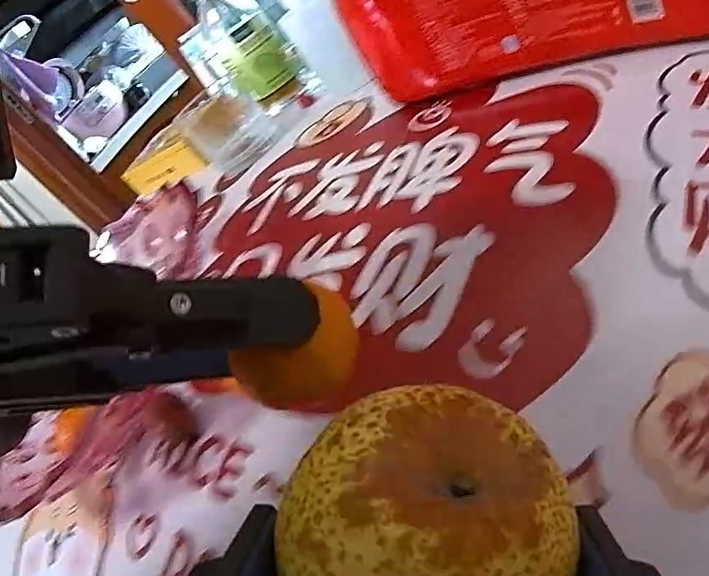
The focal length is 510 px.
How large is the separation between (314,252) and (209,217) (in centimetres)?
20.2

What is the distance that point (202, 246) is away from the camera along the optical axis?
44.6 cm

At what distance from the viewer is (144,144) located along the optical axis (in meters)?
1.466

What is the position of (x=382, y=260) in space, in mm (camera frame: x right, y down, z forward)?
(15, -16, 283)

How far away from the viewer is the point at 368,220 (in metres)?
0.317

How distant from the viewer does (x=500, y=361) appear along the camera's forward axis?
197 millimetres

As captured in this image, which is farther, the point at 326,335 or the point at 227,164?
the point at 227,164

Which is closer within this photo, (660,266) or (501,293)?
(660,266)

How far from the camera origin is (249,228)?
40.9 centimetres

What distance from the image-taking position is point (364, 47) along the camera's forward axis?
36.7 cm

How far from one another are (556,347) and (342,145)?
0.283m

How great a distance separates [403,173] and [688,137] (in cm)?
17.9

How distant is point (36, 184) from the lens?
127.9cm

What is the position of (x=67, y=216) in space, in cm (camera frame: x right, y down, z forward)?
(-87.8, -25.3, 137.2)

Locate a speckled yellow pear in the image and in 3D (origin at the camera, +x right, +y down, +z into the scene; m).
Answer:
[427,543], at (0.011, 0.041, 0.074)

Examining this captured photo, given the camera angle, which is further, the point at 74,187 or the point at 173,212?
the point at 74,187

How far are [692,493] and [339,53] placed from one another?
0.475 m

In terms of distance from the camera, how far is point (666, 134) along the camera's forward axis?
0.229m
